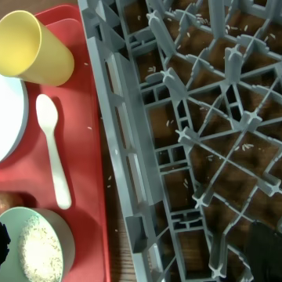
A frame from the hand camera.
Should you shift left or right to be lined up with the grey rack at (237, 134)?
right
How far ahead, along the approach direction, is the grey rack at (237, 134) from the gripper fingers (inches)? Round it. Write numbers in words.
seven inches
